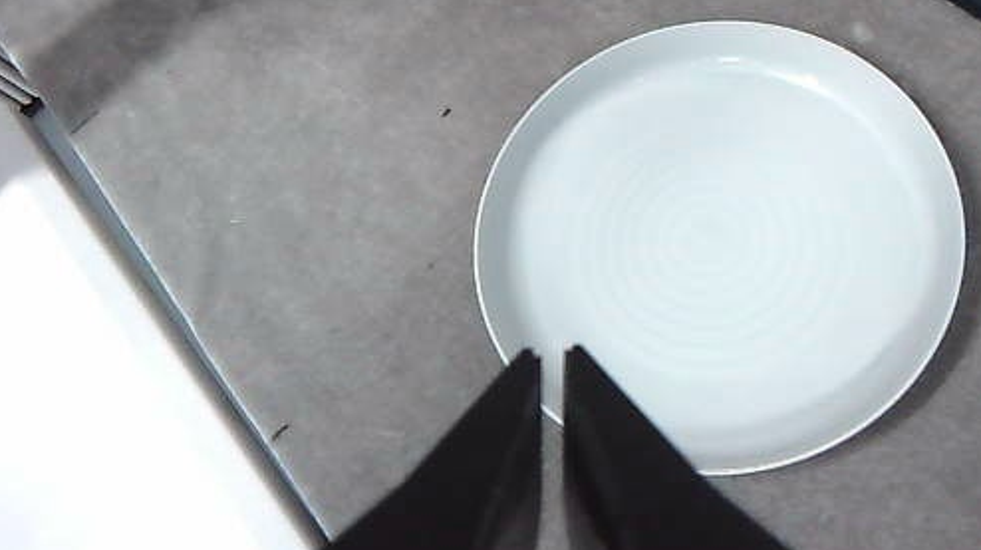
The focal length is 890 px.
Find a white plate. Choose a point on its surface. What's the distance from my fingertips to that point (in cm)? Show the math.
Where the fingertips would meet: at (554, 377), depth ≈ 12.3 cm
White plate: at (719, 209), depth ≈ 36.1 cm
Forward = object depth - fingertip depth = 36.1 - 12.3 = 23.8 cm
Right of the fingertips ≈ 6.8 cm
Down from the fingertips ≈ -1.0 cm
Straight-line distance = √(forward² + right² + down²) = √(23.8² + 6.8² + (-1.0)²) = 24.8 cm
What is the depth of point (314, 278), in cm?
40.4
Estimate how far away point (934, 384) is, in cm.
31.5
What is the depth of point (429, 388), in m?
0.366
